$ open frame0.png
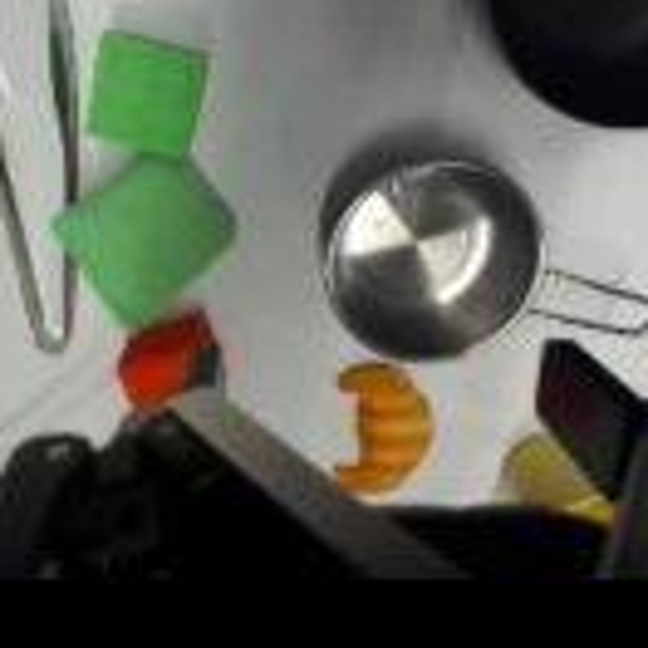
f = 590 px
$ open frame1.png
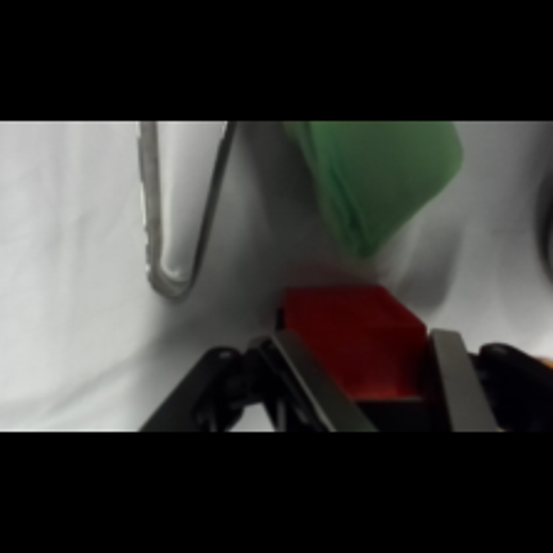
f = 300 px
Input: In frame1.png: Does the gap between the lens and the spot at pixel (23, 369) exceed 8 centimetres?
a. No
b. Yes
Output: b
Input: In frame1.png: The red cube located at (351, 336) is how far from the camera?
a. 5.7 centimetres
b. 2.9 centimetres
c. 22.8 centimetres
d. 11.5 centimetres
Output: d
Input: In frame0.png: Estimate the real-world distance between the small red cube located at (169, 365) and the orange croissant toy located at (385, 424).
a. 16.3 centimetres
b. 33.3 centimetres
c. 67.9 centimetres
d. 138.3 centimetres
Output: a
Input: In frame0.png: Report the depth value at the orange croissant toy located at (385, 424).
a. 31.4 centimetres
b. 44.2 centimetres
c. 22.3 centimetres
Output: b
